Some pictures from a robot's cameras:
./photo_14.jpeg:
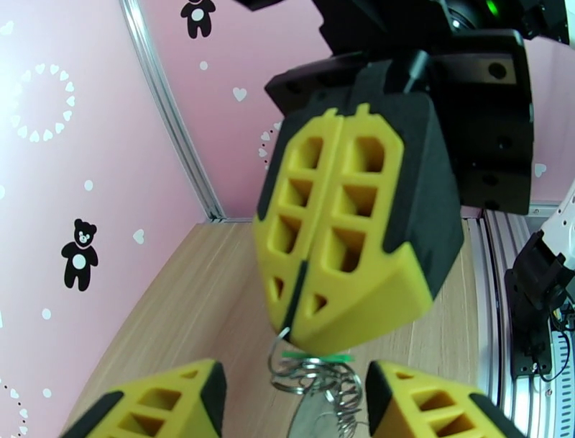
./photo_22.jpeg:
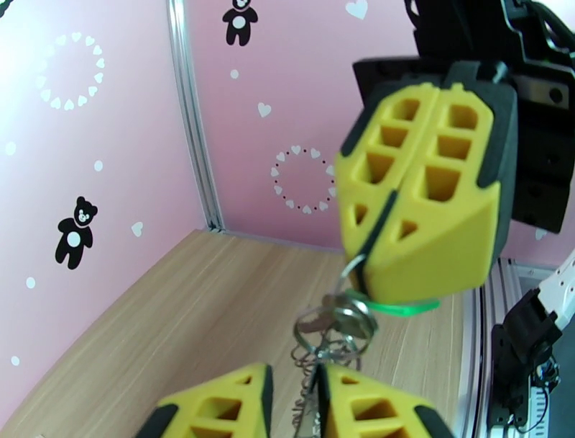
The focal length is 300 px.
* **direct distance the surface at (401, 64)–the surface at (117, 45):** 69.0 cm.
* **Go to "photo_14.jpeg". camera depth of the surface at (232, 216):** 89.3 cm.
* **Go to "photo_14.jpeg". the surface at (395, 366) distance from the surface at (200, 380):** 5.8 cm.
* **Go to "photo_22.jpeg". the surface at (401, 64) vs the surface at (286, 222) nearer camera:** The surface at (401, 64).
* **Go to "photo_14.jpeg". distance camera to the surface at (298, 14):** 47.9 cm.
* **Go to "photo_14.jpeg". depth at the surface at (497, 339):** 34.0 cm.
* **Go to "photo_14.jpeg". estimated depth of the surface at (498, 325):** 35.8 cm.
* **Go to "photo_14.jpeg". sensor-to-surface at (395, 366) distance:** 8.3 cm.
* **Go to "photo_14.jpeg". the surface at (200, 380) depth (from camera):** 7.2 cm.
